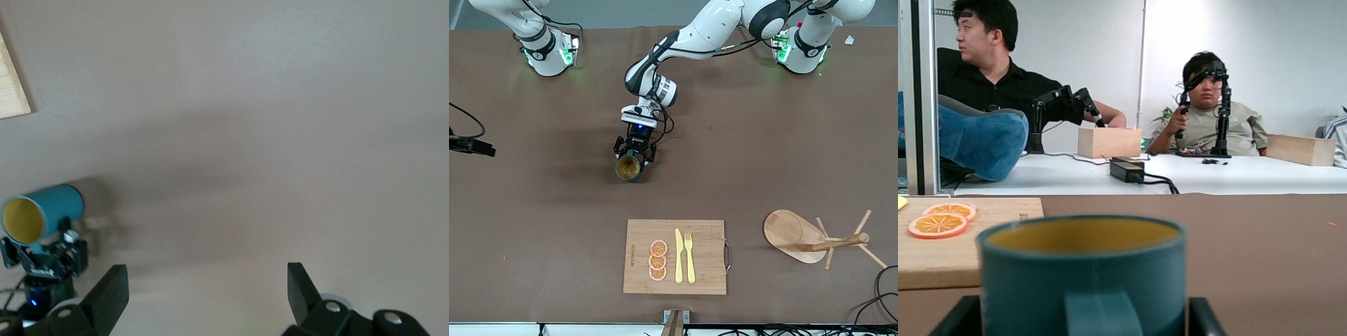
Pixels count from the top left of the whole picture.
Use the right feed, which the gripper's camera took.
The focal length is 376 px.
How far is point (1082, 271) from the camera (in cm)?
10.8
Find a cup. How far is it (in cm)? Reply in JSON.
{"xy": [1082, 311], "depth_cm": 10.3}
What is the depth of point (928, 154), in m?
0.550
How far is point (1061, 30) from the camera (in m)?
3.017
